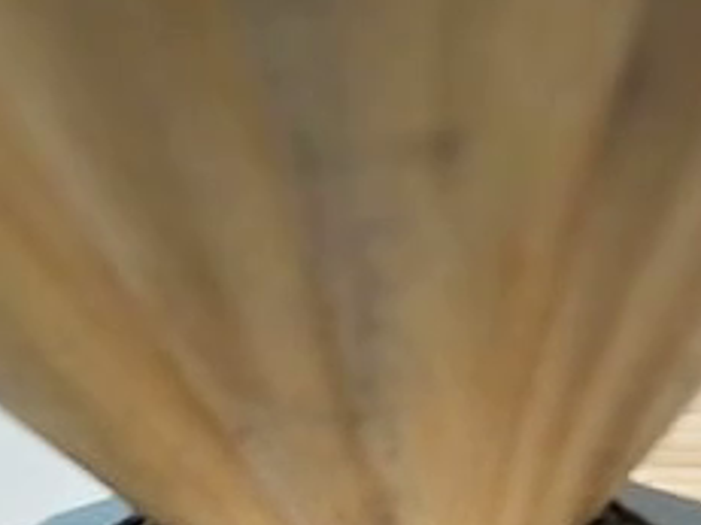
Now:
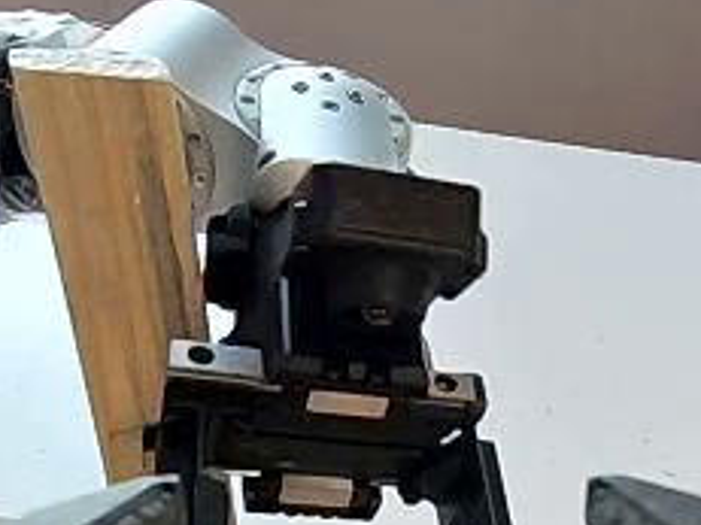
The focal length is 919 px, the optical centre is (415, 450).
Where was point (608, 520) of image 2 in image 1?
on the gripper
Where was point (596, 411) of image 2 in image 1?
out of view
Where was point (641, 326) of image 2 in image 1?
out of view
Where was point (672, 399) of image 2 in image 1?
out of view
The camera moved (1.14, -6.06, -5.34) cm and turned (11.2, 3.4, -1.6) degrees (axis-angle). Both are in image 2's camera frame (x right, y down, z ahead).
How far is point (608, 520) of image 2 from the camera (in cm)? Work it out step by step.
Same point in image 1: it moves with the camera, so can't triangulate
Depth by eye ~ 9.8 cm
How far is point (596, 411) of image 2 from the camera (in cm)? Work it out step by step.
Same point in image 1: out of view, so can't triangulate
Depth by eye ~ 49.7 cm
